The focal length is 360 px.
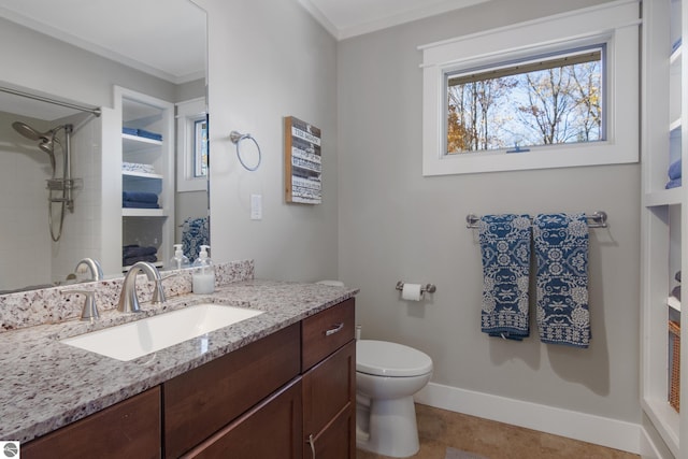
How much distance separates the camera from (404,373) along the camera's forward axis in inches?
65.8

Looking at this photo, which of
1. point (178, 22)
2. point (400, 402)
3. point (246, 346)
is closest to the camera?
point (246, 346)

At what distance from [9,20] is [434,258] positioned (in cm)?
212

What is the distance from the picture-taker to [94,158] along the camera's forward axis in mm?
1142

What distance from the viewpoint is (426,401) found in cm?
229

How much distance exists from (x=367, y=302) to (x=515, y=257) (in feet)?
3.30

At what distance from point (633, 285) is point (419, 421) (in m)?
1.37

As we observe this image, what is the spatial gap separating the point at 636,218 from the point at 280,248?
1877 millimetres

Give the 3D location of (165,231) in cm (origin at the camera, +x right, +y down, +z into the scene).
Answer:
(-70, 1, 140)

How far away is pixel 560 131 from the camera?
81.0 inches

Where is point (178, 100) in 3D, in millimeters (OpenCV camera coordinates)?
(-667, -521, 1439)

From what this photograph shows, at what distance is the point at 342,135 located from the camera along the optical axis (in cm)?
255

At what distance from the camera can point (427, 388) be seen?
2293 mm

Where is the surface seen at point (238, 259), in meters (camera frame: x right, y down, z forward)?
(-0.50, 0.14, 1.67)

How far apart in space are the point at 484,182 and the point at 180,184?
1664mm

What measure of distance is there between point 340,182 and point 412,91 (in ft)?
2.52

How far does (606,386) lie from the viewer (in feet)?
6.21

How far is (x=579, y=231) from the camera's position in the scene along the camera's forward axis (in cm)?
183

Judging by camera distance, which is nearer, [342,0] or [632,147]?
[632,147]

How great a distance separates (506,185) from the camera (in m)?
2.09

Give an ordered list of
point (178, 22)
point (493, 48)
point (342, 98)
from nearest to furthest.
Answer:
point (178, 22) → point (493, 48) → point (342, 98)

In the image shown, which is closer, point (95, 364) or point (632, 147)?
point (95, 364)

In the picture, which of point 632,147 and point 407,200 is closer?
point 632,147
